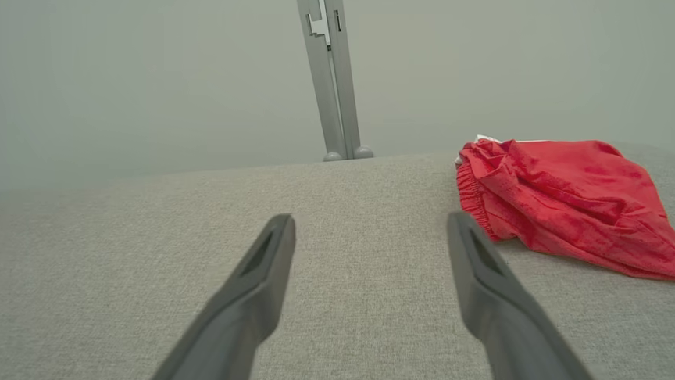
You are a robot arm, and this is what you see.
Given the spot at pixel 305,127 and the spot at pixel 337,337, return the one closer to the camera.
the spot at pixel 337,337
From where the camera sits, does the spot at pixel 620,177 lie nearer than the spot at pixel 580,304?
no
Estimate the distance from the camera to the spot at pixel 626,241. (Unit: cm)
23.1 cm
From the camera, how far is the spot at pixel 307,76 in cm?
65.9 cm
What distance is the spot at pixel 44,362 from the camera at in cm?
24.6 cm
